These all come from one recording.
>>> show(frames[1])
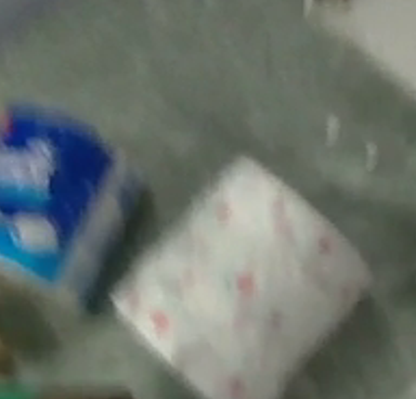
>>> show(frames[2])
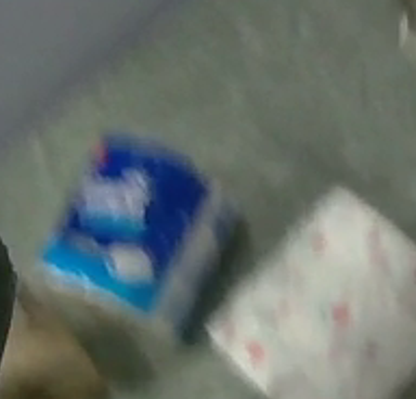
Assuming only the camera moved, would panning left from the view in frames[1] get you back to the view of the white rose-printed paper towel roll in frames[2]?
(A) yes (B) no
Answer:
A
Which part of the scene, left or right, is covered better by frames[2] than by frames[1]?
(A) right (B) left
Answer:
B
